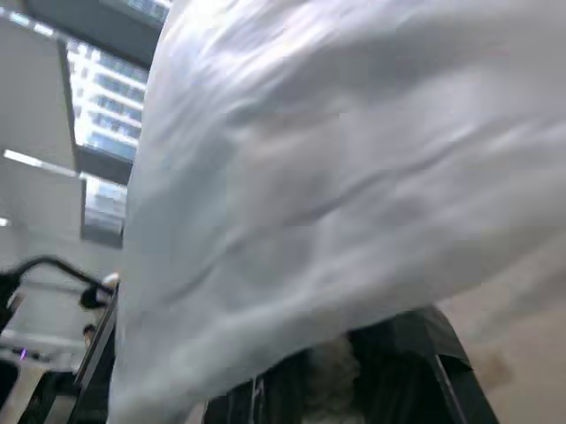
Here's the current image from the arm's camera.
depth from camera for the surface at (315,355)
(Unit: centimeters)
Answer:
Roughly 6.6 centimeters.
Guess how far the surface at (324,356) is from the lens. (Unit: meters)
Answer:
0.066 meters from the camera.
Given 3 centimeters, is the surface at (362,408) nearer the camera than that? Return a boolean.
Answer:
false
